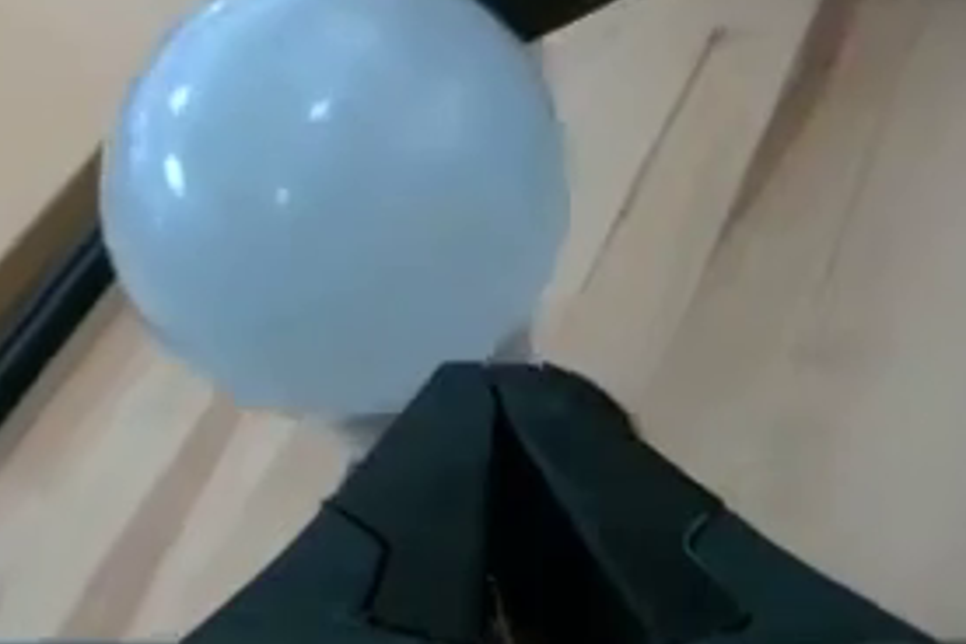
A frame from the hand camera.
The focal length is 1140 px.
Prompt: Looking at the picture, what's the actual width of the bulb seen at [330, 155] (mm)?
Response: 53 mm

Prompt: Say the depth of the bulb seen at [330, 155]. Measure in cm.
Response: 12.0 cm

